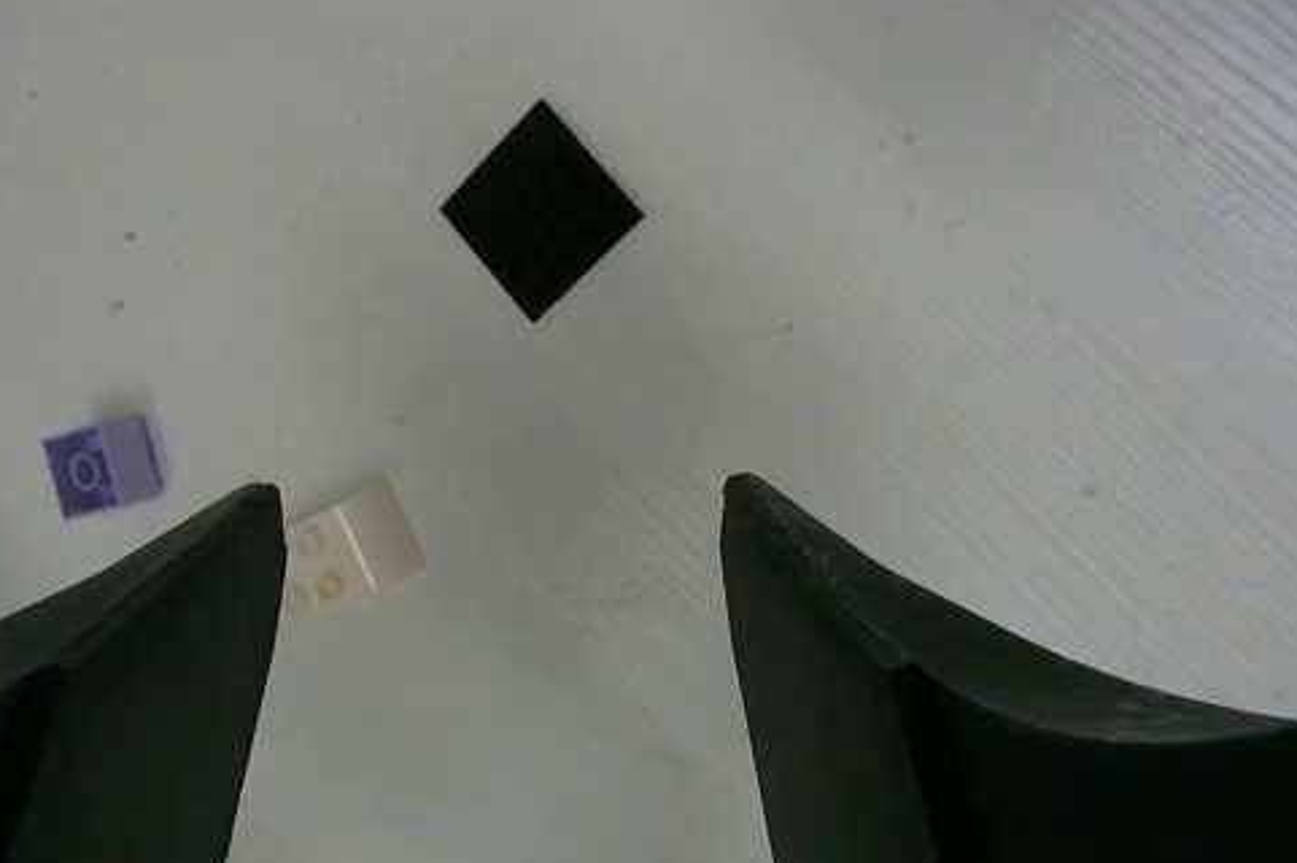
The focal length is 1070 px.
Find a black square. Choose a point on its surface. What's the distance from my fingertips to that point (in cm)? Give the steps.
Where the fingertips would meet: at (501, 507), depth: about 14.9 cm
Black square: at (537, 211), depth: about 32.2 cm
Forward = object depth - fingertip depth = 32.2 - 14.9 = 17.3 cm
Right of the fingertips: about 0.5 cm
Down from the fingertips: about -6.7 cm
Distance = sqrt(forward^2 + right^2 + down^2) = sqrt(17.3^2 + 0.5^2 + (-6.7)^2) = 18.6 cm
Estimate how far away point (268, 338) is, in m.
0.370
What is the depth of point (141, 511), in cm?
40.5
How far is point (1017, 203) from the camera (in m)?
0.269
